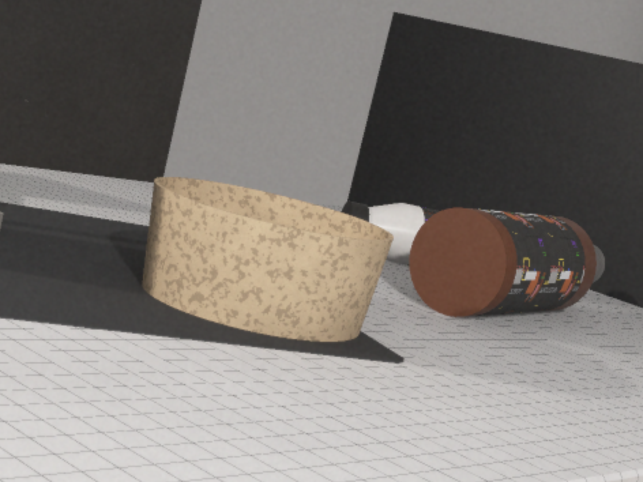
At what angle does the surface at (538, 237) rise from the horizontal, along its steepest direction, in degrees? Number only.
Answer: 45
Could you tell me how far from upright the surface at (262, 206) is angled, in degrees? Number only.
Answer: 5
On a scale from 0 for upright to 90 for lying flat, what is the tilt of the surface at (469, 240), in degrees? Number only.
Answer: 0
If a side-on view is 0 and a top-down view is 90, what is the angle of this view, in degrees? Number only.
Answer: 8
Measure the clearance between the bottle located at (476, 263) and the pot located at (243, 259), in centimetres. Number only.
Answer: 9.6
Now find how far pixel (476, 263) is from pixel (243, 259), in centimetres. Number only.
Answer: 20.9
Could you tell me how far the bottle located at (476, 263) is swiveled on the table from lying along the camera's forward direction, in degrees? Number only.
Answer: 33
